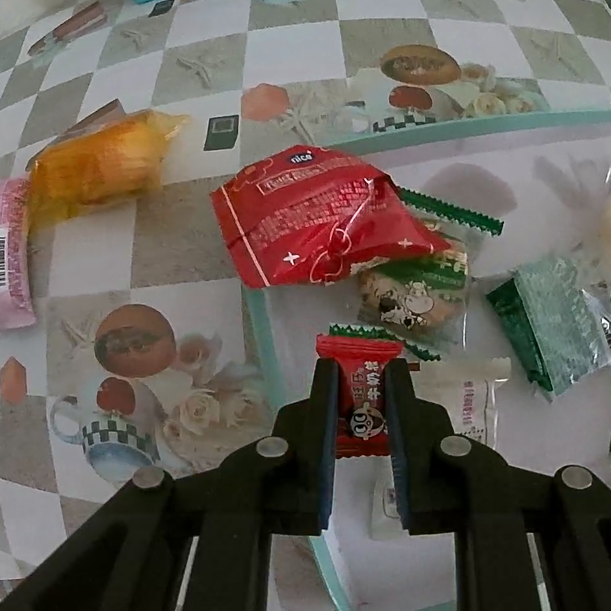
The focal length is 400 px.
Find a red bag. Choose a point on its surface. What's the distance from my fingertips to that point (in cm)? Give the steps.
Where the fingertips would meet: at (355, 373), depth ≈ 13.1 cm
Red bag: at (318, 218), depth ≈ 14.2 cm
Forward = object depth - fingertip depth = 14.2 - 13.1 = 1.1 cm
Right of the fingertips ≈ -1.3 cm
Down from the fingertips ≈ -5.3 cm
Straight-line distance = √(forward² + right² + down²) = √(1.1² + (-1.3)² + (-5.3)²) = 5.6 cm
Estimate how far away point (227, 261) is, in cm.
19.9
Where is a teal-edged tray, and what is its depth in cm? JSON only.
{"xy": [488, 124], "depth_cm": 19.3}
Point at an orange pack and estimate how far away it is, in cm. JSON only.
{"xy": [99, 161], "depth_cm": 17.2}
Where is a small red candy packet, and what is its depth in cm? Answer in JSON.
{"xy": [360, 404], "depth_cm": 11.5}
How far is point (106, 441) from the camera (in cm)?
17.0
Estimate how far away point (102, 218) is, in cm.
20.5
